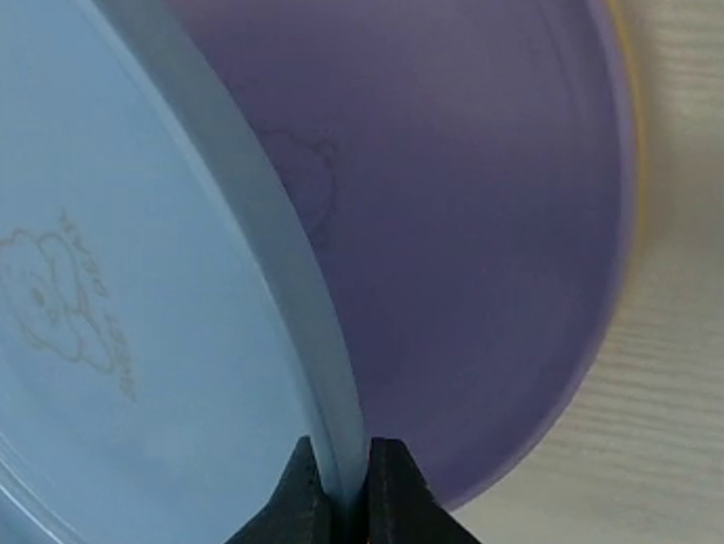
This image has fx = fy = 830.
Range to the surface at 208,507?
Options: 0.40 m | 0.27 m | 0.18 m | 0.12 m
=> 0.18 m
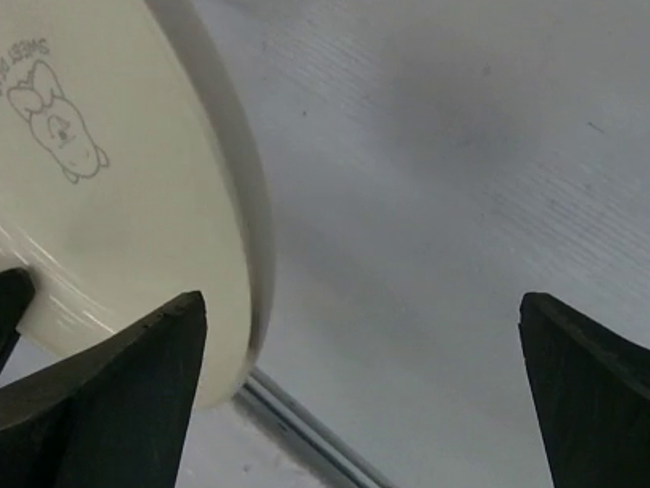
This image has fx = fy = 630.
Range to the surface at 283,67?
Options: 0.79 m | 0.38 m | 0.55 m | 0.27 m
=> 0.38 m
